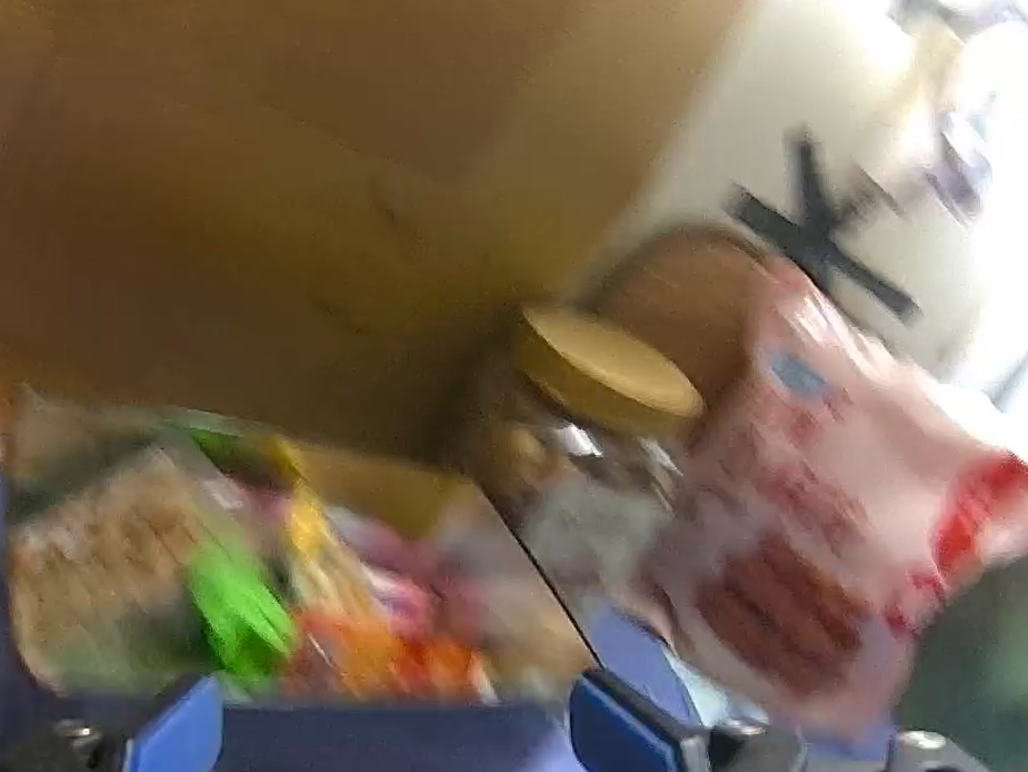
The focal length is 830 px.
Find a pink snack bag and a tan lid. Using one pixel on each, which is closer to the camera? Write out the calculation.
Pink snack bag: at (839, 504), depth ≈ 42.7 cm
Tan lid: at (586, 364), depth ≈ 35.6 cm
Depths: 35.6 < 42.7
Closer: tan lid
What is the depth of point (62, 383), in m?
0.361
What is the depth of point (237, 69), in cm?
28.8
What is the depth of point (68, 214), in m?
0.308
